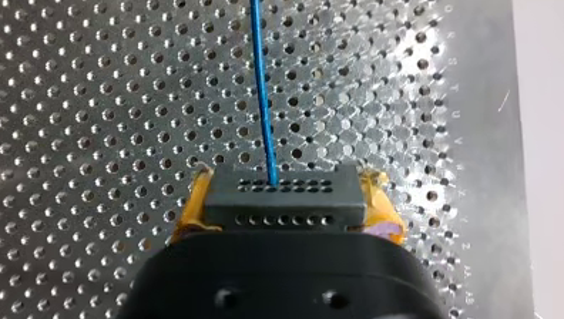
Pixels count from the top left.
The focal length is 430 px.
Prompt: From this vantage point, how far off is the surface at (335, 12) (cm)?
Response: 34.2

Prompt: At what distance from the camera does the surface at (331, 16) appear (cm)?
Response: 34.2

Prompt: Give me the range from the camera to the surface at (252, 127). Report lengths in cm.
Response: 34.1

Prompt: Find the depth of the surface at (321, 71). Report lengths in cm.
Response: 34.3

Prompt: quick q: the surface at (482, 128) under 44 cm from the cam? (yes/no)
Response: yes

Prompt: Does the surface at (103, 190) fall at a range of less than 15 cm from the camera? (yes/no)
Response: no

